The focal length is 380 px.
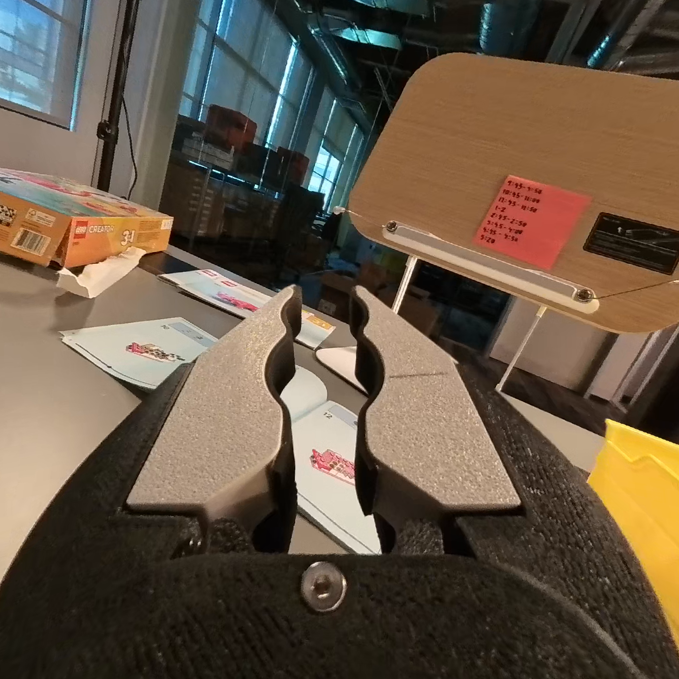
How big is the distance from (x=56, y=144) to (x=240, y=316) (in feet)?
11.341

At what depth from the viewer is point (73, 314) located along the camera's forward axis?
1.086 ft

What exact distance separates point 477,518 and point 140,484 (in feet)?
0.191

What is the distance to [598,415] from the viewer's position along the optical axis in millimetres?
3328

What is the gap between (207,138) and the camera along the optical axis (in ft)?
11.838

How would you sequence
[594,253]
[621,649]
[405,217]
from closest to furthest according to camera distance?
[621,649], [594,253], [405,217]

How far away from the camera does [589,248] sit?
1.170 feet

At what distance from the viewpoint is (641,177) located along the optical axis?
35.0 centimetres

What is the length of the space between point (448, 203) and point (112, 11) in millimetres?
3863

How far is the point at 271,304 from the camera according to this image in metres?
0.119

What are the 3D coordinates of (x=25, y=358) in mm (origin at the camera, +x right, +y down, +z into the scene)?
(-217, 12, 254)

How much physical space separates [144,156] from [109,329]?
140.89 inches

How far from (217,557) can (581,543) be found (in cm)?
5.5

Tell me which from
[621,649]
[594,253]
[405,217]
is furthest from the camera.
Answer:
[405,217]

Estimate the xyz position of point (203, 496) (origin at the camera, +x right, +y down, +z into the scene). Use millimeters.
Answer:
(-24, 27, 66)

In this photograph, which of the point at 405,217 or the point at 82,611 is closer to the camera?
the point at 82,611

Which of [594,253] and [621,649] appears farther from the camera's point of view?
[594,253]

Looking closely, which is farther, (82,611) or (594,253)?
(594,253)

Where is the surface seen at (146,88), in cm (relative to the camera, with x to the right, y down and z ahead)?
(-153.3, -199.2, 286.2)

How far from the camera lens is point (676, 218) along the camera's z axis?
337 millimetres

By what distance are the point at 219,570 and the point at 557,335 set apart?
4.270 m

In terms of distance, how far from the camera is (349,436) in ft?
1.005

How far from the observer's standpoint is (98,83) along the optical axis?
9.480ft
